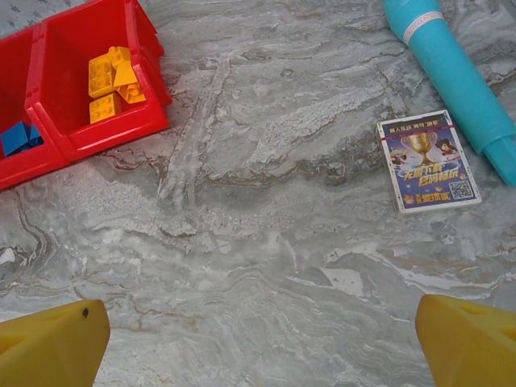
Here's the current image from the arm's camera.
Relative to my fingers, the small printed card located at (427,161) is on my right.
The remaining forward travel before the fingers are even with the small printed card located at (427,161) is 0.176 m.
